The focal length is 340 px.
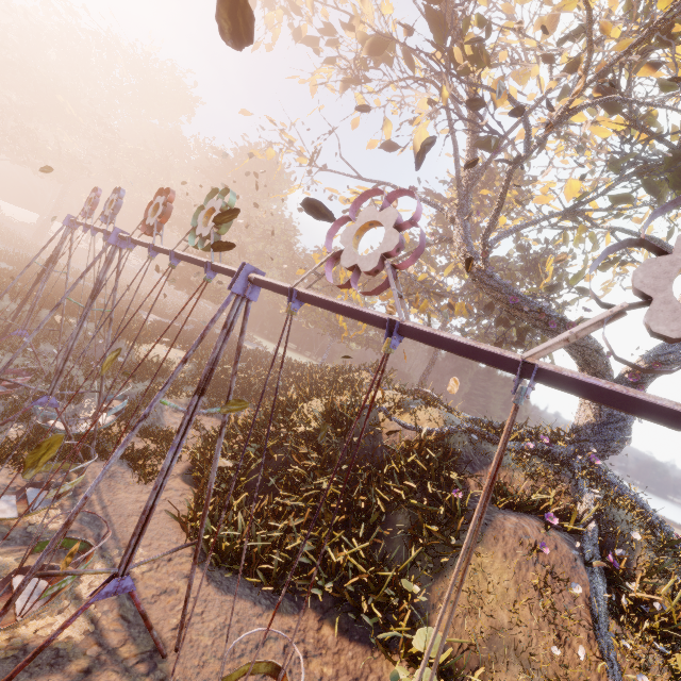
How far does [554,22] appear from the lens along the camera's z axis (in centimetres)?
1246

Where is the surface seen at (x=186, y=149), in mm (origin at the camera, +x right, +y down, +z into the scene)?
(-34403, -42736, 76188)

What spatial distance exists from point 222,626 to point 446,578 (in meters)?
5.14

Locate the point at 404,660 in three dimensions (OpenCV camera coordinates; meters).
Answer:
(1.25, 6.21, 6.61)

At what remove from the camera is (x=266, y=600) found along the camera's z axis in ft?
24.3

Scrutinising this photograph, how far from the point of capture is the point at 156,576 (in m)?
6.96

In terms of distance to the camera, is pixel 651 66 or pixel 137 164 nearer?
pixel 651 66

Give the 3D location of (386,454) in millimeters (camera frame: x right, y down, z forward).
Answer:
(1448, 3577, 10648)

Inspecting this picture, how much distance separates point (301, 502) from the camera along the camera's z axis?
8.99 metres

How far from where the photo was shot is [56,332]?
707 inches

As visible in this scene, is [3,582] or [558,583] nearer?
[3,582]

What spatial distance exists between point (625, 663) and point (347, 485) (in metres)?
6.41

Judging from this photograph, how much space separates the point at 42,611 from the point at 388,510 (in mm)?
7295

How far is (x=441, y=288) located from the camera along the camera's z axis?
34.8 meters

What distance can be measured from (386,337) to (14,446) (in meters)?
10.6

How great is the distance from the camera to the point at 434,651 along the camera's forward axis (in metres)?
5.14

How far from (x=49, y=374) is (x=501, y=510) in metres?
17.1

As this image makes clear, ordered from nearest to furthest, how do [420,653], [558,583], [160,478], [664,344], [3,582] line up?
1. [160,478]
2. [3,582]
3. [420,653]
4. [558,583]
5. [664,344]

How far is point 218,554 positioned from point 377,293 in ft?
25.8

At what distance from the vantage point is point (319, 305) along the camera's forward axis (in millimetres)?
3590

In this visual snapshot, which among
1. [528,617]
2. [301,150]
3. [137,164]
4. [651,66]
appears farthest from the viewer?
[137,164]

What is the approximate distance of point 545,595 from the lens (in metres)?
7.86
